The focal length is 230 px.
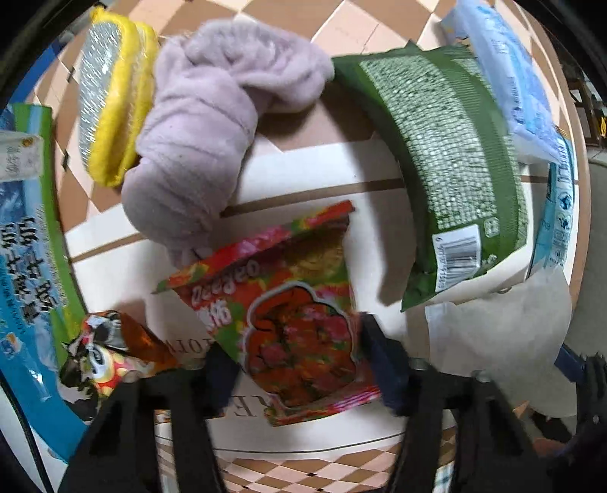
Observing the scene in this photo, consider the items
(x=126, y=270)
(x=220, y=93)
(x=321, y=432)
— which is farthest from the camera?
(x=321, y=432)

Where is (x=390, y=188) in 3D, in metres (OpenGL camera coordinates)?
(0.033, 0.028, -0.085)

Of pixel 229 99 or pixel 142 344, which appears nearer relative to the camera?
pixel 229 99

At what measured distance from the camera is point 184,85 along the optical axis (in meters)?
0.060

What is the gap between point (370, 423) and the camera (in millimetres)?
119

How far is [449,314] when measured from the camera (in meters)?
0.097

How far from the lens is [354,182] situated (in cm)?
8.3

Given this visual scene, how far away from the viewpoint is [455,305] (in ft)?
0.315

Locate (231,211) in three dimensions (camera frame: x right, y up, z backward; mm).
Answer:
(-30, 18, -87)

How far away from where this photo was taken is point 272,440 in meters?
0.122

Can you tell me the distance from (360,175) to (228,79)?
64mm

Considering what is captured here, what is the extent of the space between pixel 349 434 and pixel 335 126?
176 millimetres

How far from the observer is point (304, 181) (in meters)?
0.082

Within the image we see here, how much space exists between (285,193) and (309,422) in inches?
5.05

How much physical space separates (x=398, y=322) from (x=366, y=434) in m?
0.093

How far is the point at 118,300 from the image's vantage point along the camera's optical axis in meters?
0.093

